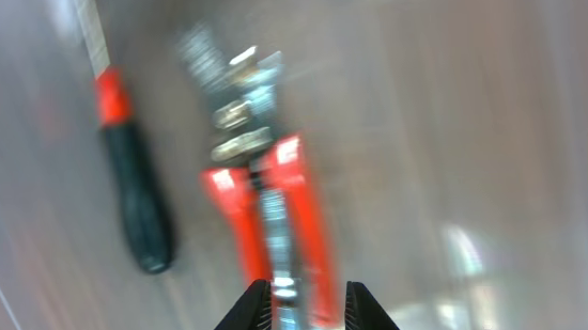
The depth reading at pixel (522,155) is 19.1 cm.
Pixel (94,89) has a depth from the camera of 17.4 cm.
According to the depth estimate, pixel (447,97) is 18.4 cm from the camera.
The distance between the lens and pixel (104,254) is 18.8 cm.
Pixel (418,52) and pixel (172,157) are 13.9 cm apart.
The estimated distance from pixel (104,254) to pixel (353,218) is 13.6 cm.
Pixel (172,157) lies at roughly 18.1 cm from the camera.
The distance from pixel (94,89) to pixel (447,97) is 18.1 cm.
